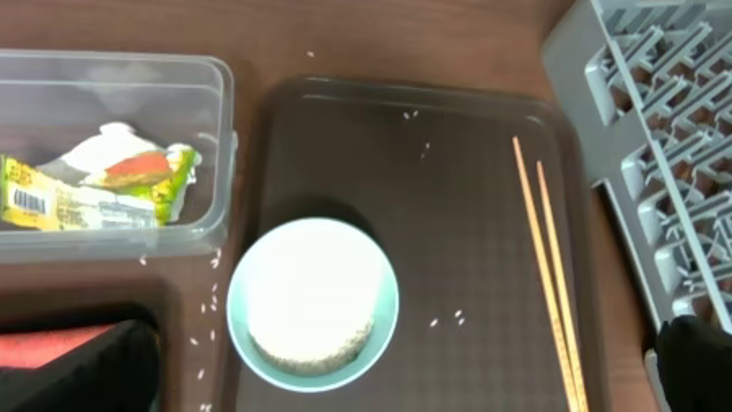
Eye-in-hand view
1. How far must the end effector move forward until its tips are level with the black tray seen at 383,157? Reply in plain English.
The approach depth from the fingertips to the black tray seen at 383,157 is about 357 millimetres.
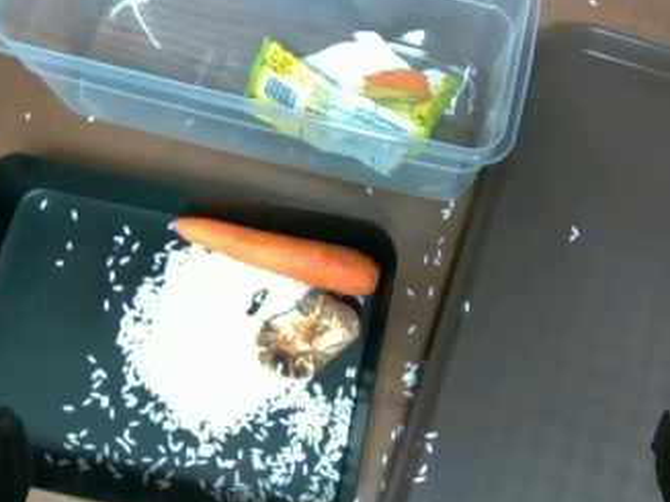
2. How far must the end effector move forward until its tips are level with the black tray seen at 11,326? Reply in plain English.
The approach depth from the fingertips to the black tray seen at 11,326 is about 272 millimetres.
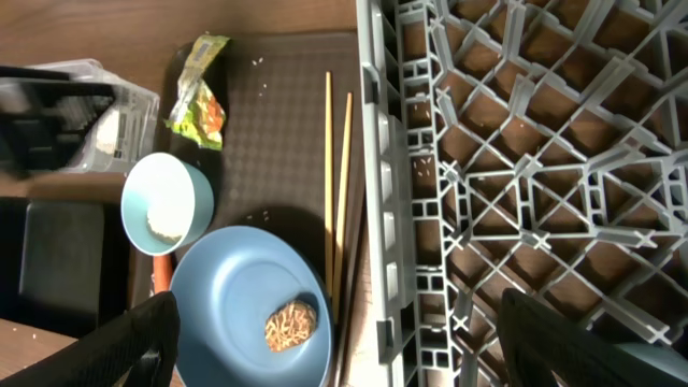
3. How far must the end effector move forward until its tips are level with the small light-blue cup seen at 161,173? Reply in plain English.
The approach depth from the fingertips to the small light-blue cup seen at 161,173 is about 326 millimetres.
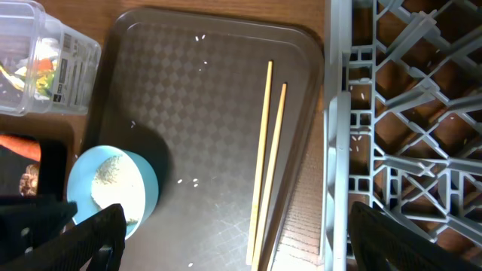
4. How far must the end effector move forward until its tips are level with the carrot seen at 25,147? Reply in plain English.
The approach depth from the fingertips to the carrot seen at 25,147 is about 252 millimetres.
